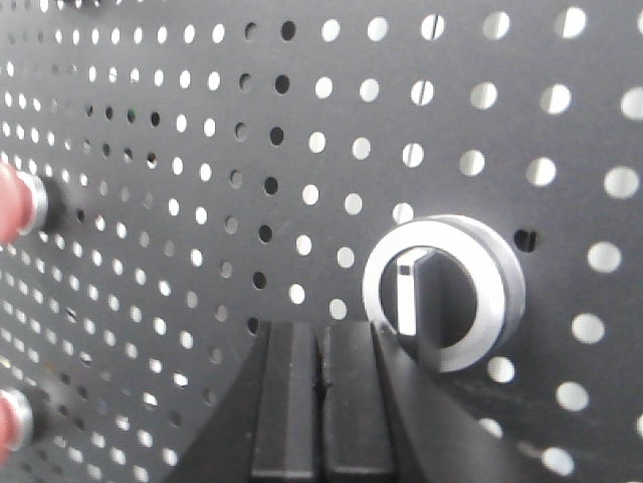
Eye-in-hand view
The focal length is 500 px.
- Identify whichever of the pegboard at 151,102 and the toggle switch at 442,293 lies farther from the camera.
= pegboard
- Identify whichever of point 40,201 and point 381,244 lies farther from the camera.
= point 40,201
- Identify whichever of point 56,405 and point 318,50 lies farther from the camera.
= point 56,405
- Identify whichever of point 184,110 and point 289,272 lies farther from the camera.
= point 184,110
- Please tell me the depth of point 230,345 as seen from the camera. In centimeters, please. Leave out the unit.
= 17
